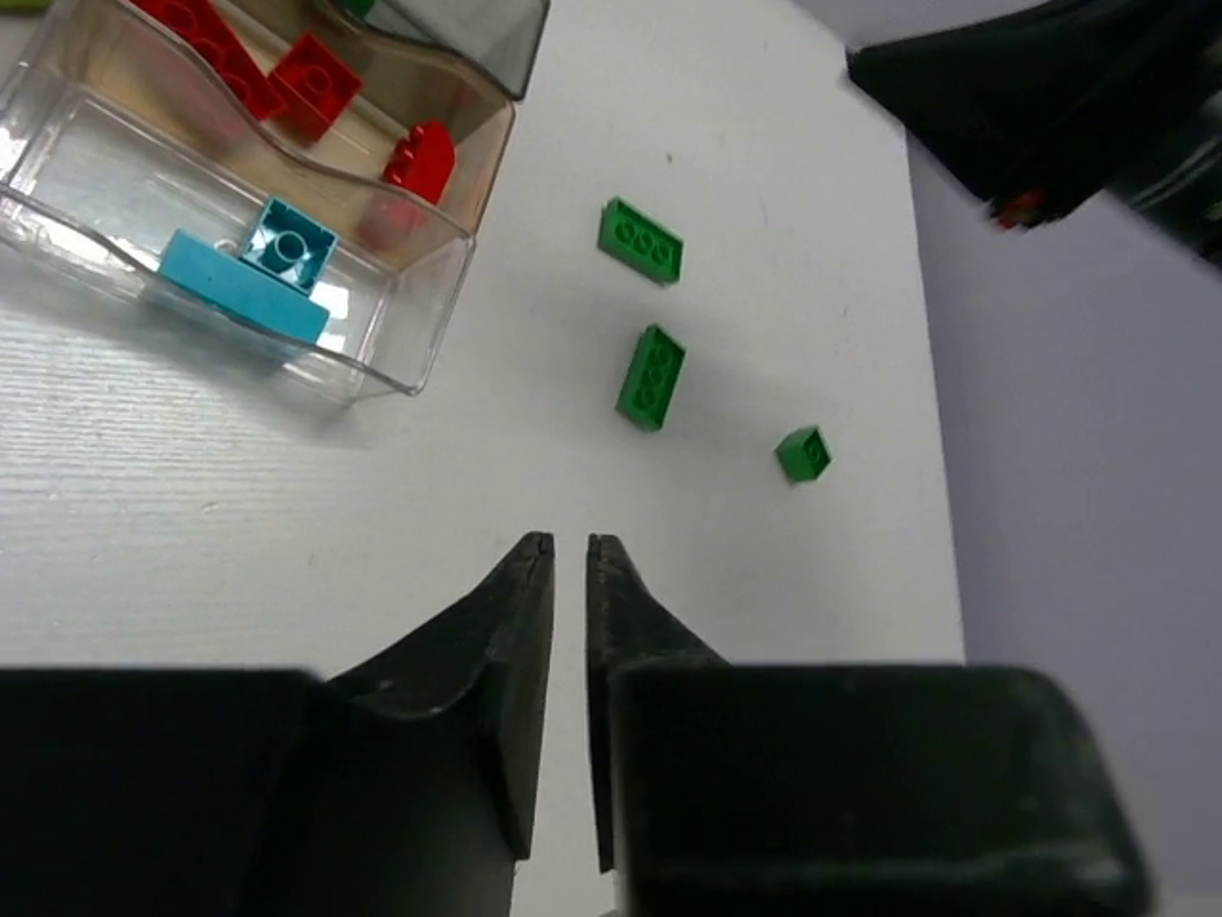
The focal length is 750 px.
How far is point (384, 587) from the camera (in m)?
0.356
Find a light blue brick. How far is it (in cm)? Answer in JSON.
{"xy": [205, 272], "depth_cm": 28.9}
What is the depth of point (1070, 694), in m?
0.725
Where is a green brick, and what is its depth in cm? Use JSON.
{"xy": [634, 239], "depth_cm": 48.6}
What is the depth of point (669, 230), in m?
0.528
